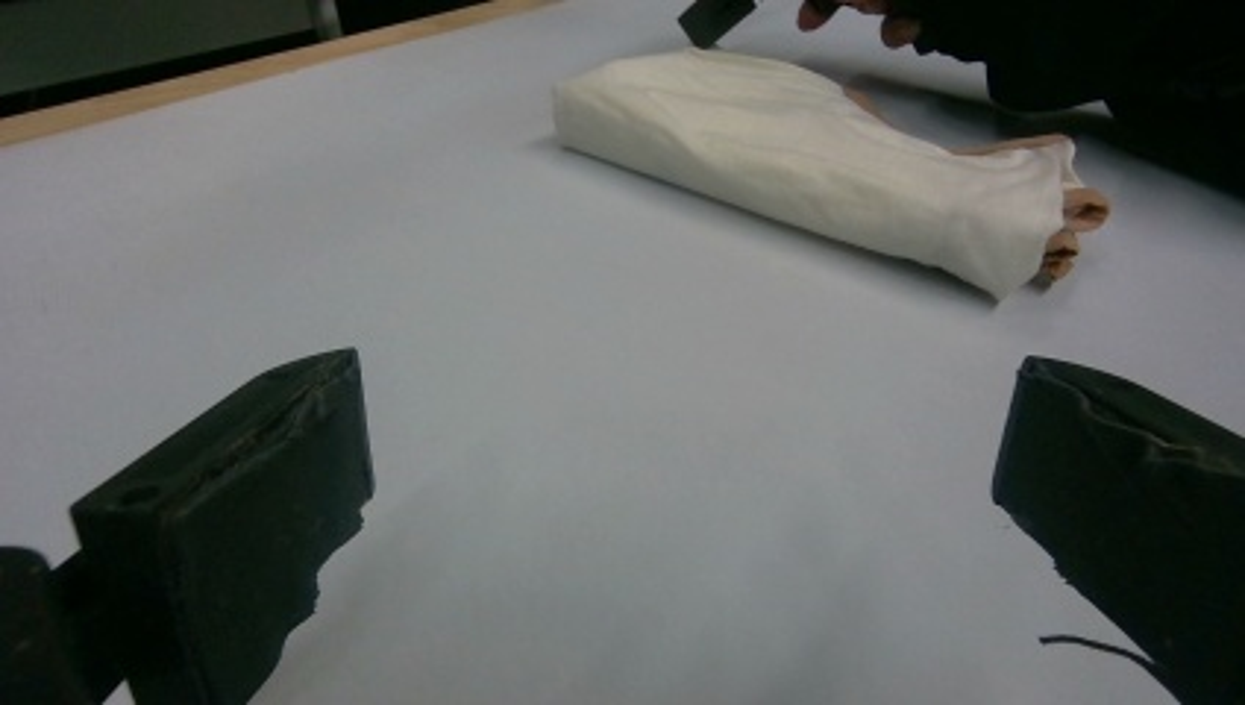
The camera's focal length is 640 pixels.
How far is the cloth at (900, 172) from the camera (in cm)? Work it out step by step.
Physical size ≈ 20.6 cm
Endpoints: (602, 67), (1076, 234)
Size in the image = √((1076 − 602)² + (234 − 67)²) = 503 px
Depth = focal length × physical size ÷ size in the image = 640 × 20.6 ÷ 503 = 26.2 cm
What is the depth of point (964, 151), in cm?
29.9
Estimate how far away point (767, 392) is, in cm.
19.3
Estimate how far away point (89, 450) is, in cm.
16.9
